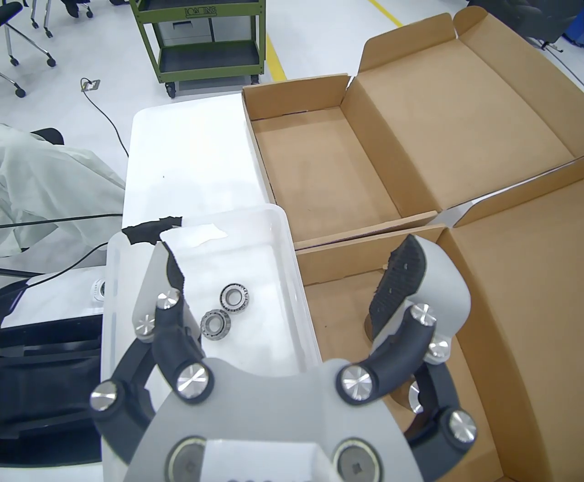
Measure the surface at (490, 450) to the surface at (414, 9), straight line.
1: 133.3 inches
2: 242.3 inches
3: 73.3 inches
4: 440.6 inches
1
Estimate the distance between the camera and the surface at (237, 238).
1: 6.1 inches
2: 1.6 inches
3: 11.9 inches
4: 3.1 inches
3
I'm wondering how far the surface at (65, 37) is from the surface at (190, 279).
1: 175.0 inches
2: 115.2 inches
2
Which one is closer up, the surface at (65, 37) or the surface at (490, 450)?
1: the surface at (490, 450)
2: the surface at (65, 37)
1
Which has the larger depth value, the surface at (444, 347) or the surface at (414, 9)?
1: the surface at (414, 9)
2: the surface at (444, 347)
1
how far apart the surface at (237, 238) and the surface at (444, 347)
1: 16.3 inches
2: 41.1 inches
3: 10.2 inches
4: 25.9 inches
3
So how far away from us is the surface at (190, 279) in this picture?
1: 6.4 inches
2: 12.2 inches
2
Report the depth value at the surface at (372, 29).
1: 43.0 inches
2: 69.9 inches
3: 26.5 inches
2
